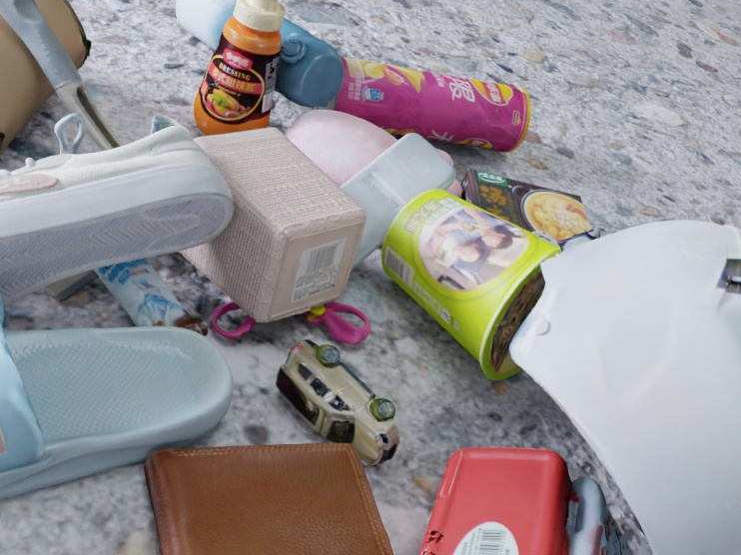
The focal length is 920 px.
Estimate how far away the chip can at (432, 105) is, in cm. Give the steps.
Edge pixels: (339, 90), (529, 121)
Real span across the line of sight ≈ 19.2 cm
Span in the image = √((529 - 339)² + (121 - 90)²) = 193 px
Depth = focal length × real span / span in the image = 920 × 19.2 / 193 = 91.5 cm
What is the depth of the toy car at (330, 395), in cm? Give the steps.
Edge pixels: (289, 351), (394, 455)
Real span across the line of sight ≈ 9.1 cm
Span in the image = √((394 - 289)² + (455 - 351)²) = 148 px
Depth = focal length × real span / span in the image = 920 × 9.1 / 148 = 56.6 cm
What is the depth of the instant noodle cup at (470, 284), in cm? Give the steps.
Edge pixels: (382, 242), (530, 312)
Real span across the line of sight ≈ 12.2 cm
Span in the image = √((530 - 382)² + (312 - 242)²) = 164 px
Depth = focal length × real span / span in the image = 920 × 12.2 / 164 = 68.4 cm
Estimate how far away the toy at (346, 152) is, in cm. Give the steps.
Edge pixels: (308, 110), (367, 165)
Real span across the line of sight ≈ 7.0 cm
Span in the image = √((367 - 308)² + (165 - 110)²) = 81 px
Depth = focal length × real span / span in the image = 920 × 7.0 / 81 = 79.5 cm
